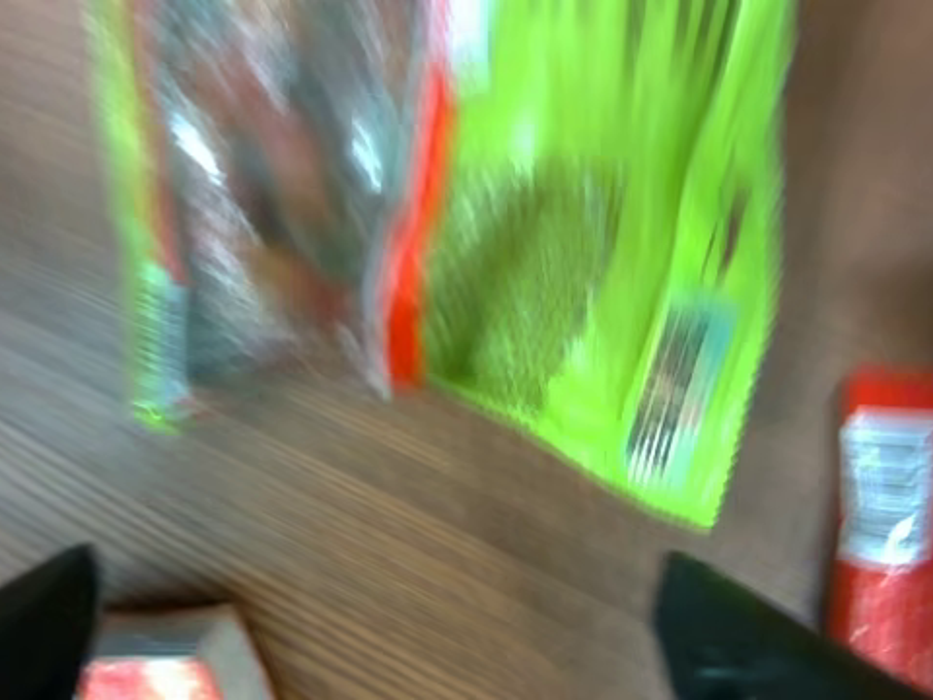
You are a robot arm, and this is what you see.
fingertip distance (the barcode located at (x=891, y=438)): 5 inches
